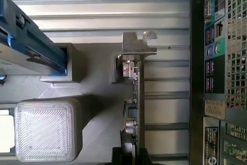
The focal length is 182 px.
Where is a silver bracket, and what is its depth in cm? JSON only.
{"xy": [137, 43], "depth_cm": 12.8}
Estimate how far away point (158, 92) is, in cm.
22.7
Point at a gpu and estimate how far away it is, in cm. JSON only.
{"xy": [132, 109], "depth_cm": 14.9}
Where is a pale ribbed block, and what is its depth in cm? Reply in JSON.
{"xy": [45, 130], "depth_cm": 7.9}
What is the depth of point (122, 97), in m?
0.22
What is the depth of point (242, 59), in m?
0.15
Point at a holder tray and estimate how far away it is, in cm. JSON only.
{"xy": [100, 119], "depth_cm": 22.3}
